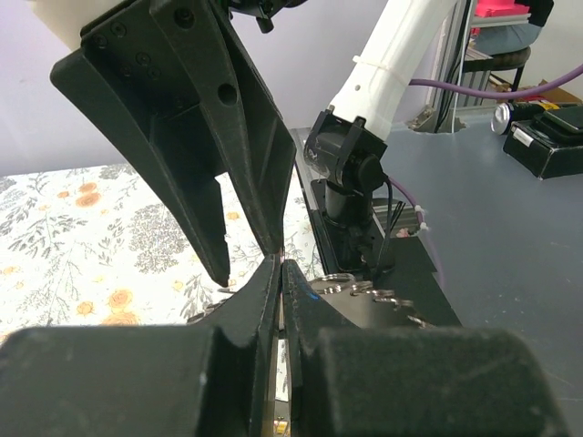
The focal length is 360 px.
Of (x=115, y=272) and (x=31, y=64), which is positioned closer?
(x=115, y=272)

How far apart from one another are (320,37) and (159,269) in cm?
46.8

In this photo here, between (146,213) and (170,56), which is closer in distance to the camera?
(170,56)

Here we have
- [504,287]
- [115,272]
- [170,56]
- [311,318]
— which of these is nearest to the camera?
[311,318]

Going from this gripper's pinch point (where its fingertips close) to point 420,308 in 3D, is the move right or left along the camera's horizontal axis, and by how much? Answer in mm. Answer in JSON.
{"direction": "right", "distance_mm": 147}

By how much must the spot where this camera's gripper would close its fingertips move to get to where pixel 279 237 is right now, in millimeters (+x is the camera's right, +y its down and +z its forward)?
(-1, -11, 22)

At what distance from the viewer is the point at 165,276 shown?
438 millimetres

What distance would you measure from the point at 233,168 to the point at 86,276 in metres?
0.376

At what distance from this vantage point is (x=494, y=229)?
1.546 feet

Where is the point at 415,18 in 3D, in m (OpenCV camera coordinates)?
(0.134, -0.206, 0.359)

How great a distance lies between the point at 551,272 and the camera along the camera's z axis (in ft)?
1.346

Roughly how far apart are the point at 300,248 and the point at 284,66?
13.99 inches

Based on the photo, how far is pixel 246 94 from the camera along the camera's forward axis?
0.173 meters

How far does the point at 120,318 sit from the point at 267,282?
346 mm

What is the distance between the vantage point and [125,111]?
15.7 centimetres

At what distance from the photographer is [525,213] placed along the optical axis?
0.492 metres

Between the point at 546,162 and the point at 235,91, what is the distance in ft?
1.871

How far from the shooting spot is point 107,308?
0.405 m

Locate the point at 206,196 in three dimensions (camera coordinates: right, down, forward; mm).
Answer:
(-41, -14, 189)

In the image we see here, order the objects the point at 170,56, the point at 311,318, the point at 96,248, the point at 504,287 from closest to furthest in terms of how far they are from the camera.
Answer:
the point at 311,318
the point at 170,56
the point at 504,287
the point at 96,248

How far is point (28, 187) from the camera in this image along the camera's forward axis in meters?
0.618

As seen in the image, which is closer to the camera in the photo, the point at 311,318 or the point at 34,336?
the point at 34,336

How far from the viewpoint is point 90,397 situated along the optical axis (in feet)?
0.097

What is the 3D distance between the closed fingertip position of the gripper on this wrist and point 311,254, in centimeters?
30.8

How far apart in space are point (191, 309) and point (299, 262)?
0.139 m

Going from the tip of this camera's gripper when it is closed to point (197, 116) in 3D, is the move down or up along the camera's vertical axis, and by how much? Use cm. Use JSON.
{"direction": "up", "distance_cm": 7.2}

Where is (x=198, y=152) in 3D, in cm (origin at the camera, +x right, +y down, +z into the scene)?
(-4.7, -3.8, 19.5)
